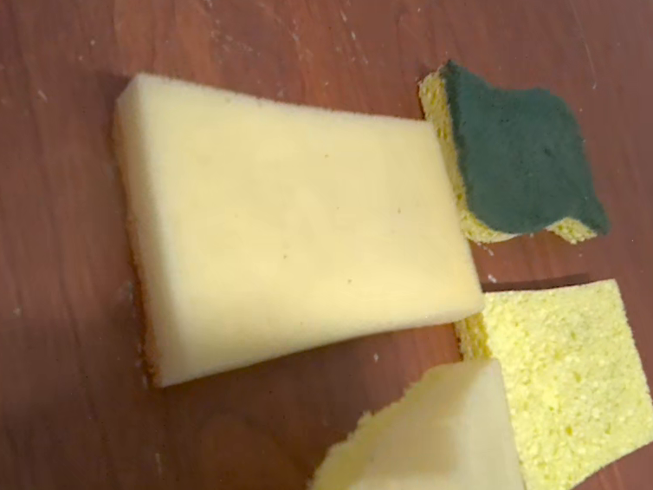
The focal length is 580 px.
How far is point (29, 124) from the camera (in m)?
0.143
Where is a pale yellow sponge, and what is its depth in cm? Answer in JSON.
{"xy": [559, 334], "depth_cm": 25.1}
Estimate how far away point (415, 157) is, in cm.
20.8
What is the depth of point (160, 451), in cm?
14.1
